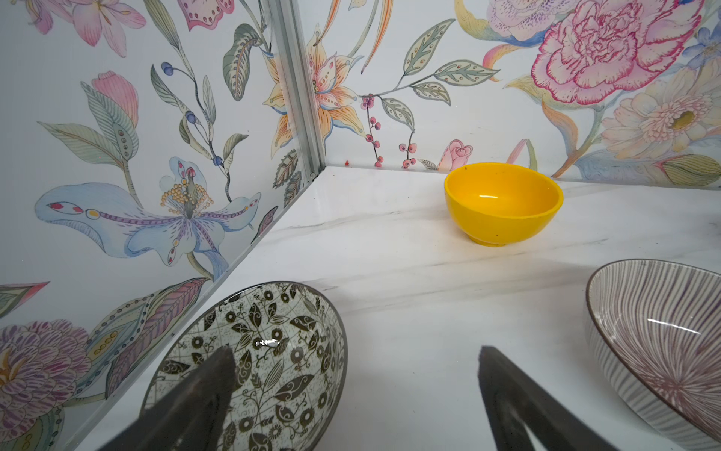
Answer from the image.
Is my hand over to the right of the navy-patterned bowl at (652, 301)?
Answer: No.
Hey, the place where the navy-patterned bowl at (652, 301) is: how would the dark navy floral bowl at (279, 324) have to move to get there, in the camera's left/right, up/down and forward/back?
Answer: Right: 27.2 centimeters, up: 2.5 centimeters, back: 2.5 centimeters.
